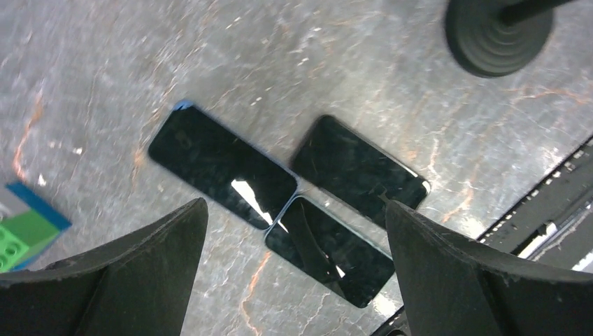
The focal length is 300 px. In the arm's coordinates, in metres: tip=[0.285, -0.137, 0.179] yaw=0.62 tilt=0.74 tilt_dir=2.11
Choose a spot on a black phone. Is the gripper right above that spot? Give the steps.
Black phone: pixel (343, 164)
Where the gripper would land: (286, 162)
Gap right in the image ≈ 0.059 m
Gap up in the image ≈ -0.002 m
Image right, in the arm's axes = (cos(yaw), sin(yaw)) = (cos(0.62), sin(0.62)) = (0.814, 0.581)
Image up, in the arm's axes = (-sin(yaw), cos(yaw)) = (-0.581, 0.814)
Move = gap right × image right + gap up × image up = 0.059 × (0.814, 0.581) + (-0.002) × (-0.581, 0.814) = (0.049, 0.033) m
New position = tip + move = (0.285, -0.137) + (0.049, 0.033) = (0.334, -0.104) m
Length of the move = √(0.049² + 0.033²) = 0.059 m
Lined up (within 0.02 m)? 0.059 ≥ 0.02, so no
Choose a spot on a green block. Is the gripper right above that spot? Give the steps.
Green block: pixel (27, 232)
Where the gripper would land: (286, 162)
Gap right in the image ≈ -0.226 m
Gap up in the image ≈ -0.052 m
Image right, in the arm's axes = (cos(yaw), sin(yaw)) = (cos(0.62), sin(0.62)) = (0.814, 0.581)
Image up, in the arm's axes = (-sin(yaw), cos(yaw)) = (-0.581, 0.814)
Move = gap right × image right + gap up × image up = -0.226 × (0.814, 0.581) + (-0.052) × (-0.581, 0.814) = (-0.154, -0.174) m
New position = tip + move = (0.285, -0.137) + (-0.154, -0.174) = (0.131, -0.311) m
Length of the move = √((-0.154)² + (-0.174)²) = 0.232 m
Lined up (within 0.02 m)? 0.232 ≥ 0.02, so no
